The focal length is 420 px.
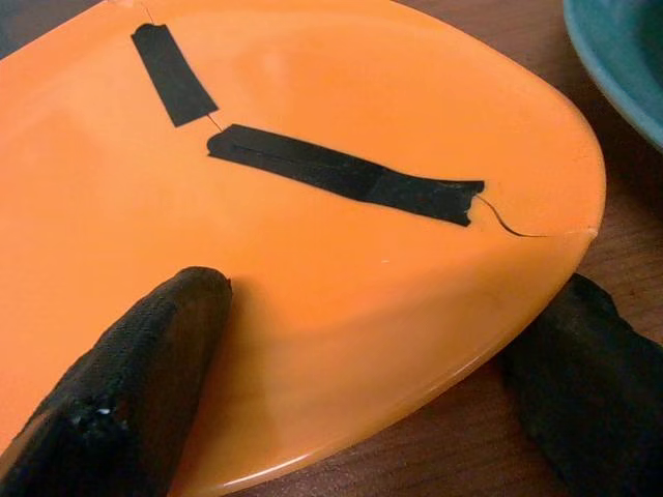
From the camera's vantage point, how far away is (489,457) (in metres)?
0.084

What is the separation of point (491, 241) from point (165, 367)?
70 millimetres

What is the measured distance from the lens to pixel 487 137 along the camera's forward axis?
0.108 meters

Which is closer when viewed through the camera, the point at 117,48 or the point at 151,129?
the point at 151,129

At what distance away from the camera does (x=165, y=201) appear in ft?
0.418

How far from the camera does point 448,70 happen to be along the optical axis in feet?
0.410

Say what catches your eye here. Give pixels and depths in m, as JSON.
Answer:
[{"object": "big plate", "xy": [343, 259], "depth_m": 0.104}]

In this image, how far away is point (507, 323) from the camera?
0.247 ft

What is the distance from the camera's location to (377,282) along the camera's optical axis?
3.82 inches

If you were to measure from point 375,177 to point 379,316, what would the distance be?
4.1 centimetres

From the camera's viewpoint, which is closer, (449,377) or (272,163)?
(449,377)

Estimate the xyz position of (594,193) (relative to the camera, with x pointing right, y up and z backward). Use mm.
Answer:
(55, 11, -87)

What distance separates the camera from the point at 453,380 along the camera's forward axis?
7.5 centimetres

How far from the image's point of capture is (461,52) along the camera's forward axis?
0.126 meters

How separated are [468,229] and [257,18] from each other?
0.393 ft

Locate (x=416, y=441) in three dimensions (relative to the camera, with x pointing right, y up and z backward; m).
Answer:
(0.019, -0.042, -0.089)

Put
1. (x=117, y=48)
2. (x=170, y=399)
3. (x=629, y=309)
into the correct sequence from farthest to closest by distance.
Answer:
1. (x=117, y=48)
2. (x=629, y=309)
3. (x=170, y=399)

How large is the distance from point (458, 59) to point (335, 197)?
58mm
